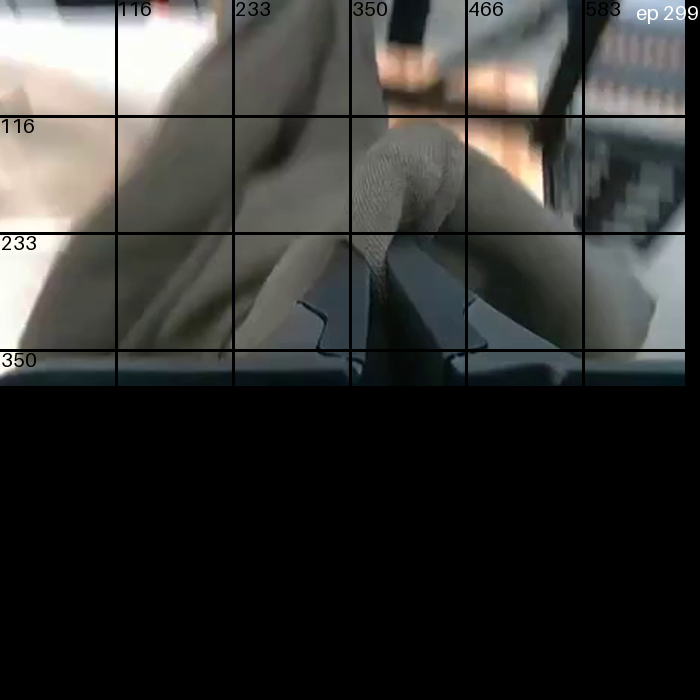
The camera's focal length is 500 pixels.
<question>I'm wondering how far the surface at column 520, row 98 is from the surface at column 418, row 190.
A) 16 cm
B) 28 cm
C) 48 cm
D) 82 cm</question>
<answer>D</answer>
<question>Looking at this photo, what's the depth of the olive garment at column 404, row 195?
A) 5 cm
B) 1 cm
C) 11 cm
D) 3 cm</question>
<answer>C</answer>
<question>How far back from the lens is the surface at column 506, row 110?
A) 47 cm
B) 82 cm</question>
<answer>B</answer>
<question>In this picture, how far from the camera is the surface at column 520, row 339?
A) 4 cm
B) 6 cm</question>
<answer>B</answer>
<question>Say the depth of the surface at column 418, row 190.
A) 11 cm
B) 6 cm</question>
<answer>A</answer>
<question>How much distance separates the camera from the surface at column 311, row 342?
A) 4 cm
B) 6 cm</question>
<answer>B</answer>
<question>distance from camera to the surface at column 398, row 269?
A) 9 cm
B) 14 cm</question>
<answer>A</answer>
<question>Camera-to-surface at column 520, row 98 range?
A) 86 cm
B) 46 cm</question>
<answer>A</answer>
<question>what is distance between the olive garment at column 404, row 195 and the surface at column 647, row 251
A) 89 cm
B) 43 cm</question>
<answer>A</answer>
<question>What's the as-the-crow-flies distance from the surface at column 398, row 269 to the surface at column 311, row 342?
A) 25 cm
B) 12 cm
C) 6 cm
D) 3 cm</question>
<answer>D</answer>
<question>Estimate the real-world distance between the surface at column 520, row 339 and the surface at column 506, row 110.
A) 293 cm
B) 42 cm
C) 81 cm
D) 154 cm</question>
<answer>C</answer>
